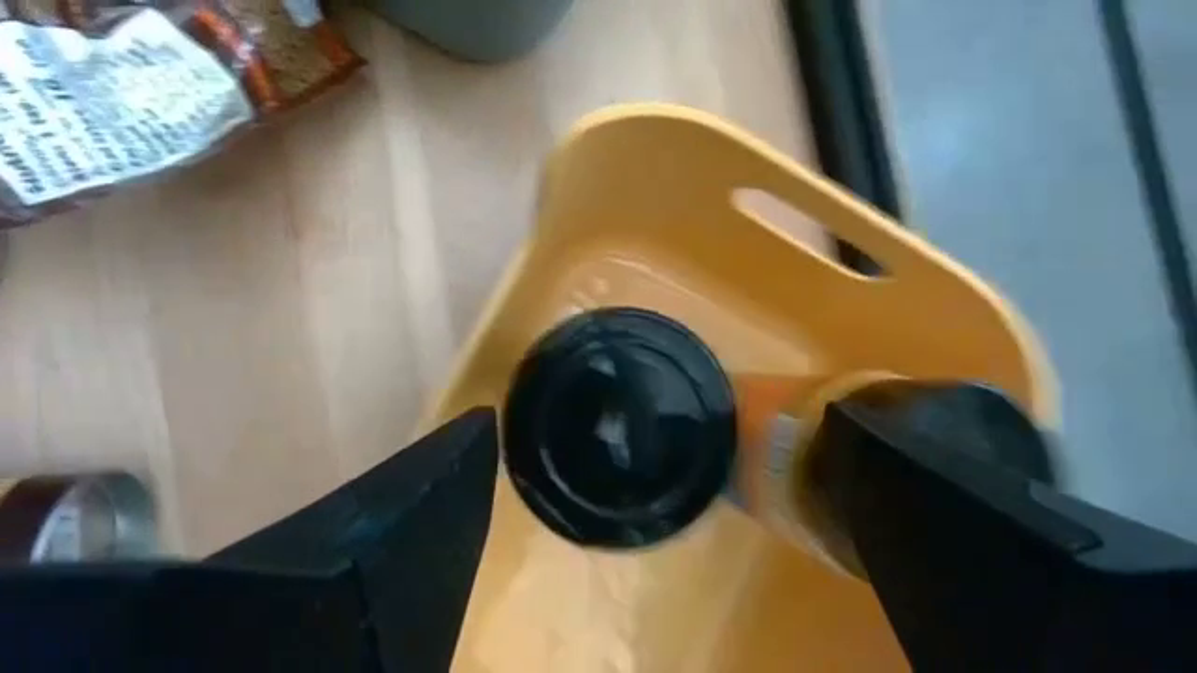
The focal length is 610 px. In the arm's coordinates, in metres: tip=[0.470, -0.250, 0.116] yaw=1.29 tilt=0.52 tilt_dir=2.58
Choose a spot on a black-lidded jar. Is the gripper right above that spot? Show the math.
Black-lidded jar: at (621, 408)
Where the gripper would land: (651, 441)
Offset right in the image ≈ -0.006 m
Offset up in the image ≈ 0.006 m
Image right, in the arm's axes = (cos(yaw), sin(yaw)) = (cos(1.29), sin(1.29)) = (0.277, 0.961)
Image up, in the arm's axes = (-sin(yaw), cos(yaw)) = (-0.961, 0.277)
Move = offset right × image right + offset up × image up = -0.006 × (0.277, 0.961) + 0.006 × (-0.961, 0.277) = (-0.007, -0.004) m
Goal = tip + move = (0.470, -0.250) + (-0.007, -0.004) = (0.463, -0.254) m
Length of the move = √((-0.007)² + (-0.004)²) = 0.008 m
Lined up (within 0.02 m)? 0.008 < 0.02, so yes
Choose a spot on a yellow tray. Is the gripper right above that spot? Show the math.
Yellow tray: at (721, 601)
Where the gripper would land: (651, 441)
Offset right in the image ≈ 0.054 m
Offset up in the image ≈ -0.059 m
Image right, in the arm's axes = (cos(yaw), sin(yaw)) = (cos(1.29), sin(1.29)) = (0.277, 0.961)
Image up, in the arm's axes = (-sin(yaw), cos(yaw)) = (-0.961, 0.277)
Move = offset right × image right + offset up × image up = 0.054 × (0.277, 0.961) + (-0.059) × (-0.961, 0.277) = (0.072, 0.036) m
Goal = tip + move = (0.470, -0.250) + (0.072, 0.036) = (0.542, -0.214) m
Length of the move = √(0.072² + 0.036²) = 0.080 m
Lined up (within 0.02 m)? 0.080 ≥ 0.02, so no
